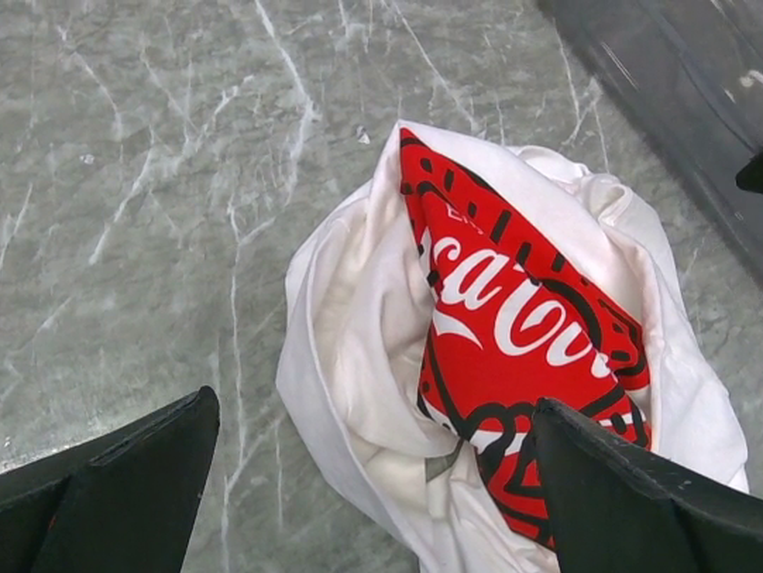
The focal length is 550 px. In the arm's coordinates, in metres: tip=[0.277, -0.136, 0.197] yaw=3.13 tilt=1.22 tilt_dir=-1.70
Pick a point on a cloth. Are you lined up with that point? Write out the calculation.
Cloth: at (364, 306)
Where the gripper would land if lowered vertically: (283, 469)
Error right in the picture ≈ 0.029 m
Error up in the picture ≈ 0.081 m
Picture right, in the arm's axes = (cos(yaw), sin(yaw)) = (cos(3.13), sin(3.13)) = (-1.000, 0.012)
Picture up, in the arm's axes = (-sin(yaw), cos(yaw)) = (-0.012, -1.000)
Move = error right × picture right + error up × picture up = 0.029 × (-1.000, 0.012) + 0.081 × (-0.012, -1.000) = (-0.030, -0.081) m
Goal = tip + move = (0.277, -0.136) + (-0.030, -0.081) = (0.247, -0.217) m
Length of the move = √((-0.030)² + (-0.081)²) = 0.086 m
Lined up (within 0.02 m)? 0.086 ≥ 0.02, so no
